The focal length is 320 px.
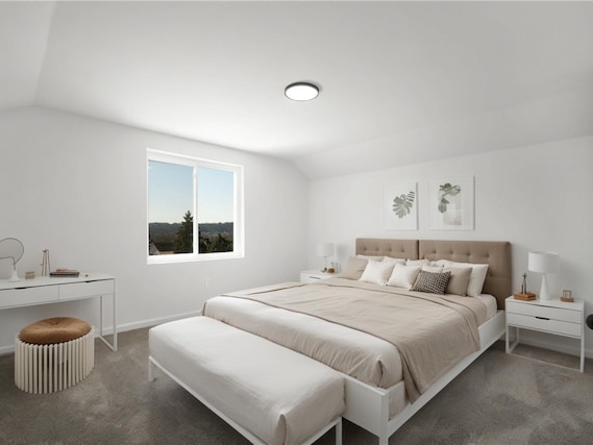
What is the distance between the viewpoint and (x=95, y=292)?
119 inches

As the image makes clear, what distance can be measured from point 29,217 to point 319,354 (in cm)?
306

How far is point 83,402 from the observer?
2.21 metres

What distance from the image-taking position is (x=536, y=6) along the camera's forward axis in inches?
67.5

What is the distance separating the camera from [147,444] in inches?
71.4

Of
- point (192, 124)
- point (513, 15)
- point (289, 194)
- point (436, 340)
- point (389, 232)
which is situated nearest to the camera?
point (513, 15)

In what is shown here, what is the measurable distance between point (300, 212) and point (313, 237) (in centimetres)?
49

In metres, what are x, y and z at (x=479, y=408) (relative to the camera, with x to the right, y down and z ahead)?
(1.25, 1.26, 2.21)

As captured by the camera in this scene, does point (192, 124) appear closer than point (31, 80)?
No

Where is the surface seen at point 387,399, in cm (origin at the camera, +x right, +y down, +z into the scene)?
(48, 94, 172)

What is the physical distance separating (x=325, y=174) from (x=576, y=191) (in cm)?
317

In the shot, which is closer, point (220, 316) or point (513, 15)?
point (513, 15)

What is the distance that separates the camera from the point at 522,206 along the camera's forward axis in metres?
3.51

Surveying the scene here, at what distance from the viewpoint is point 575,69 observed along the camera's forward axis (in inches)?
93.4

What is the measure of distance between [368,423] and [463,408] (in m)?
0.90

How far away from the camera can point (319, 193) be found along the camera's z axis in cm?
559

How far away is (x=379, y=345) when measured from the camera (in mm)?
1930

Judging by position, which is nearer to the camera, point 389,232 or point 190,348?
point 190,348

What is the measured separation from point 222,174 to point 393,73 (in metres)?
3.01

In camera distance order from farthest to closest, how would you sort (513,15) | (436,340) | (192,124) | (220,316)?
(192,124) > (220,316) > (436,340) > (513,15)

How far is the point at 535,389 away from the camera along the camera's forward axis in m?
2.48

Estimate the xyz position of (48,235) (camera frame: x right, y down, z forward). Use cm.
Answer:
(-248, 13, 318)

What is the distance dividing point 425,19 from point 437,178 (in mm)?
2648
